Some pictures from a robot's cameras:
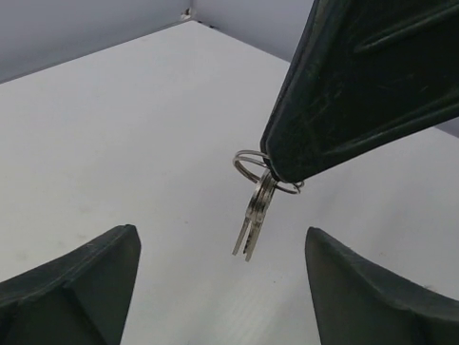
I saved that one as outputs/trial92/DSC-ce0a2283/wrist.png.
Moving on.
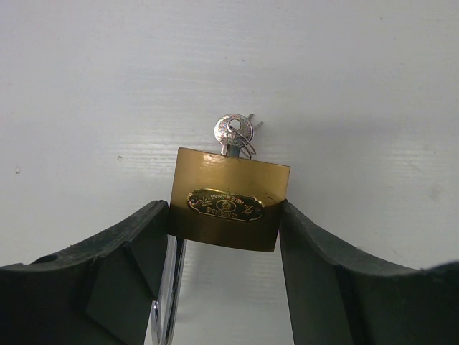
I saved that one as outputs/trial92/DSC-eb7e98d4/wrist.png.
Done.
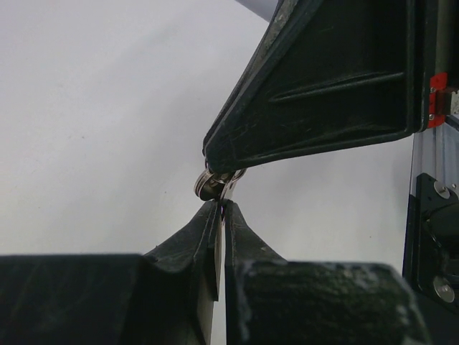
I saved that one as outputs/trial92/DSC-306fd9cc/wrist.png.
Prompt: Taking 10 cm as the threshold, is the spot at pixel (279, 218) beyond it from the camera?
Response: yes

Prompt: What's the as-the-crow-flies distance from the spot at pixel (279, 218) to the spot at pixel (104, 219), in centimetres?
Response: 17

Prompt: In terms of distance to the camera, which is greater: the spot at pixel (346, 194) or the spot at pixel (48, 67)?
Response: spot at pixel (346, 194)

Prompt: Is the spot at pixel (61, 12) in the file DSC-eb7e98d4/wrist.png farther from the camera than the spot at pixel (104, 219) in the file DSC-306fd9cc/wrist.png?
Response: no

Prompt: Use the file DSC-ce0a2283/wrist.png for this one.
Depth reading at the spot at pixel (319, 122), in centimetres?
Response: 9

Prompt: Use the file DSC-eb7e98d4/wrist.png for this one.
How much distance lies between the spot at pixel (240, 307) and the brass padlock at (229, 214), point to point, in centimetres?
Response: 10

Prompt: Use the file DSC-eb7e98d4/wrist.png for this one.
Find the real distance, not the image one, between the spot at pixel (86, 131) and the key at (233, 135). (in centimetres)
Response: 12

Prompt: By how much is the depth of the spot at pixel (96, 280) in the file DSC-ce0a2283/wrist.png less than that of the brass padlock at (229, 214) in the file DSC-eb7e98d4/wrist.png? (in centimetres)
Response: 3

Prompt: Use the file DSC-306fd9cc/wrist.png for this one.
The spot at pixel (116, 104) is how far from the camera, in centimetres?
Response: 31

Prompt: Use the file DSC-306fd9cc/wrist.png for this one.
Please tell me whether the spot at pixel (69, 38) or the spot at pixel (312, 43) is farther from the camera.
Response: spot at pixel (69, 38)

